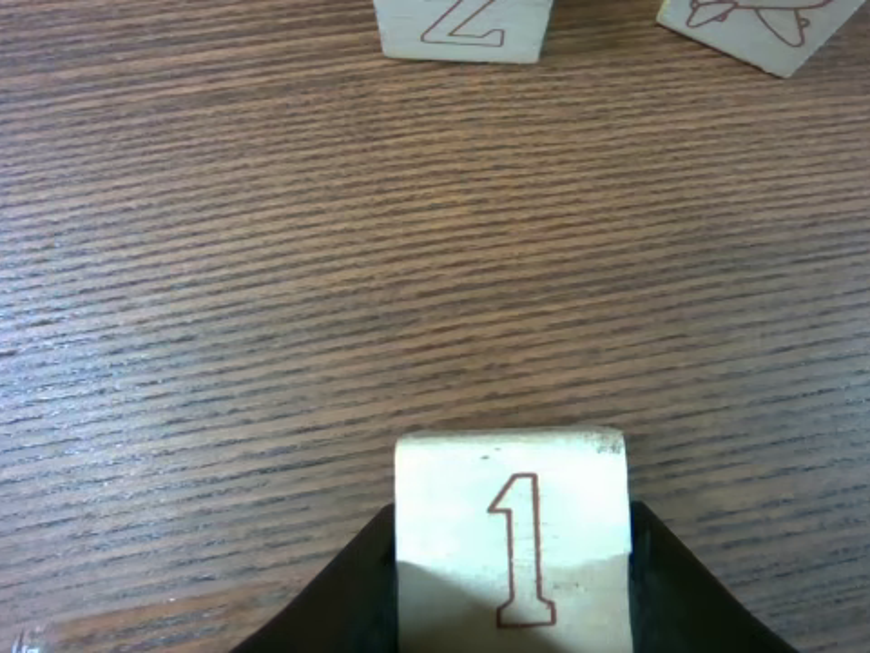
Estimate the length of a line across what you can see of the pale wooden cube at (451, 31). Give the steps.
Physical span ~ 3.0 cm
Edge pixels: (379, 31), (544, 31)
Apparent span = 544 - 379 = 165 px
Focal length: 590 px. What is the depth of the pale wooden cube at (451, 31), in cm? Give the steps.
Distance = focal length * physical span / apparent span = 590 * 3.0 / 165 = 10.7 cm
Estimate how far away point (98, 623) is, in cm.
9.8
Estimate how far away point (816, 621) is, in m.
0.11
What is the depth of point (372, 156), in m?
0.11
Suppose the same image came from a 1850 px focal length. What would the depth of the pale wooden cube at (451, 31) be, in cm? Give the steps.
Distance = focal length * physical span / apparent span = 1850 * 3.0 / 165 = 33.6 cm
